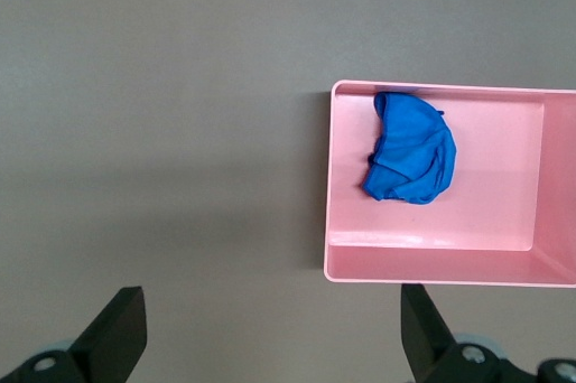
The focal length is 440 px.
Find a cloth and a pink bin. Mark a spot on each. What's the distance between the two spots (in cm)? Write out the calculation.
Cloth: at (412, 160), depth ≈ 56.9 cm
Pink bin: at (509, 223), depth ≈ 62.5 cm
Difference in the image plane ≈ 18.1 cm
Depth difference = 62.5 - 56.9 = 5.6 cm
Total distance = √(difference in the image plane² + depth difference²) = √(18.1² + 5.6²) = 18.9 cm
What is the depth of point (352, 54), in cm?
60.1
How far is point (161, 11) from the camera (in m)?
0.591
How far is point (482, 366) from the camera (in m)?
0.100
